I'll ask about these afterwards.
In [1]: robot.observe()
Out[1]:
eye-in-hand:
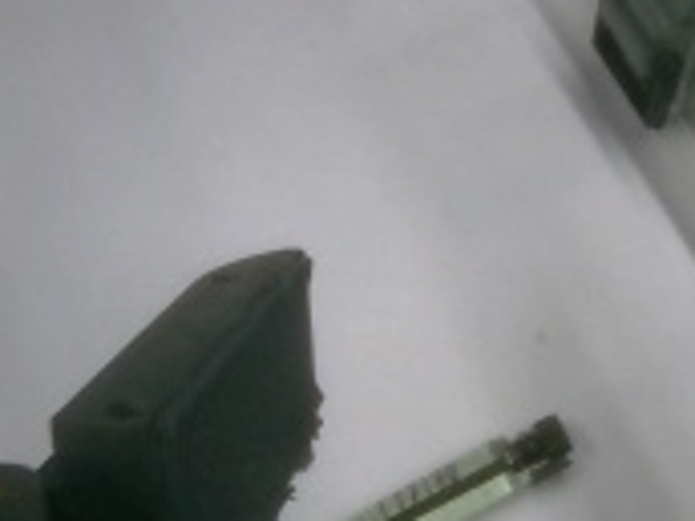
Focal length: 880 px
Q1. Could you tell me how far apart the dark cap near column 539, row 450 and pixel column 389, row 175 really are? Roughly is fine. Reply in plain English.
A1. roughly 70 millimeters

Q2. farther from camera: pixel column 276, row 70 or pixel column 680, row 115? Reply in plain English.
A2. My answer is pixel column 276, row 70.

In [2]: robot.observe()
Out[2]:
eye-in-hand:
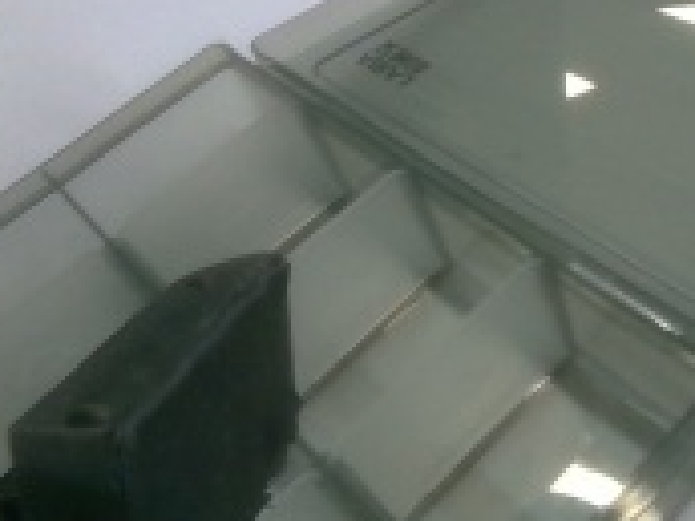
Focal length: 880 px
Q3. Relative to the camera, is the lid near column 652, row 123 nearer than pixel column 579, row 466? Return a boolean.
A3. false

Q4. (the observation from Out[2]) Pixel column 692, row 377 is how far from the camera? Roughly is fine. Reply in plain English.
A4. 165 millimeters or so.

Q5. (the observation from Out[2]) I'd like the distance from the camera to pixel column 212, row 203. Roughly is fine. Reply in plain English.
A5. It's about 254 millimeters away.

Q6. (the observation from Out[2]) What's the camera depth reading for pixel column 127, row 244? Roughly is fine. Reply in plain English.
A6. It's roughly 244 millimeters from the lens.

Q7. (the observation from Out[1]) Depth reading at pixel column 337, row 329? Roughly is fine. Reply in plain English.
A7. 185 millimeters.

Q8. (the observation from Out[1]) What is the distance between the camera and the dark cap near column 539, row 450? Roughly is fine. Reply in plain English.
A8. About 160 millimeters.

